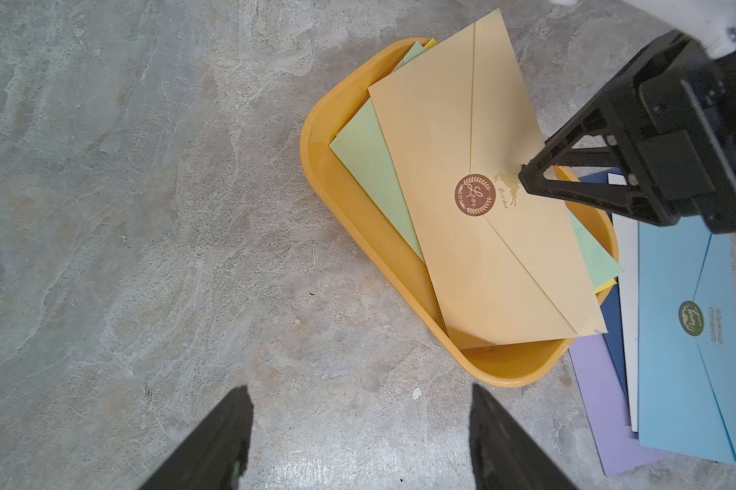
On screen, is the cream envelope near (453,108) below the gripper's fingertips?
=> Nope
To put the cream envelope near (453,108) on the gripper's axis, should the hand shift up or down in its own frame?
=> Up
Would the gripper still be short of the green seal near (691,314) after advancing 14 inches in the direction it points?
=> Nope
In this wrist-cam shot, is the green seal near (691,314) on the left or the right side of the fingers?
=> Right
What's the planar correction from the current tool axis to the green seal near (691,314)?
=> 12.5 inches to the right, 5.7 inches down
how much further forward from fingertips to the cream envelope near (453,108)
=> About 7.9 inches
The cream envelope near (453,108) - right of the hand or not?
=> Yep
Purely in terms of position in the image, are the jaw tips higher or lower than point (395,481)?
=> Higher
